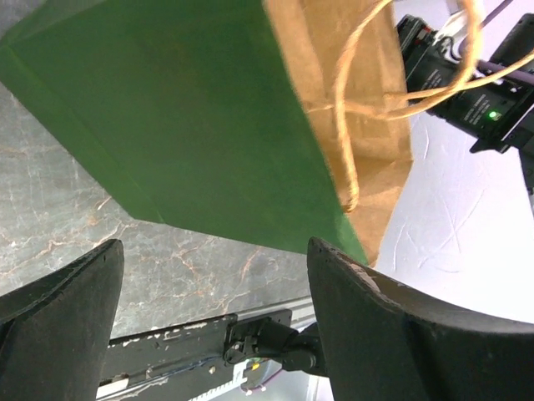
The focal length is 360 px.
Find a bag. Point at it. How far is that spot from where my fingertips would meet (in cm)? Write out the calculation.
Where the fingertips would meet: at (213, 247), depth ≈ 14.9 cm
Bag: at (152, 81), depth ≈ 18.8 cm
Ahead = object depth - fingertip depth = 18.8 - 14.9 = 3.9 cm
Right of the fingertips ≈ -3.3 cm
Down from the fingertips ≈ -8.1 cm
Total distance = √(ahead² + right² + down²) = √(3.9² + (-3.3)² + (-8.1)²) = 9.6 cm
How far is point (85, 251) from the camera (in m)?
0.376
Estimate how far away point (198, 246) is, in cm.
50.6
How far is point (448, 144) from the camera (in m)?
0.754
